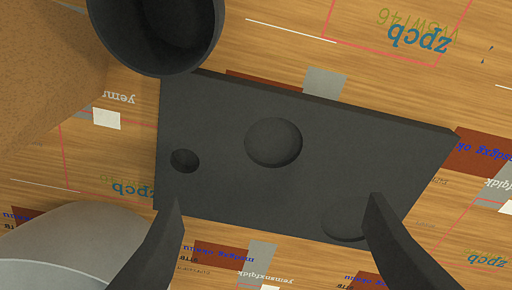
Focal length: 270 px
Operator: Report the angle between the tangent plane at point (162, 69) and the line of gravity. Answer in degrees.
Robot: 1 degree
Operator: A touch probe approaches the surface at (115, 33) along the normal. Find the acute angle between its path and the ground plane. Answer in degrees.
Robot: 1 degree
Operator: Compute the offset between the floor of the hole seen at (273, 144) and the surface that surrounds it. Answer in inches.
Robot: 0.2 inches
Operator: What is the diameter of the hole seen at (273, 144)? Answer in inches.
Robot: 1.7 inches
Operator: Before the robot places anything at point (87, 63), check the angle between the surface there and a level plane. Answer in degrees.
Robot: 90 degrees
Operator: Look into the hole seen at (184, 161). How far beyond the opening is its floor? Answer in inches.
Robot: 0.4 inches
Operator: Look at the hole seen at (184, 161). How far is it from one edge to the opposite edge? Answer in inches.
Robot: 0.9 inches
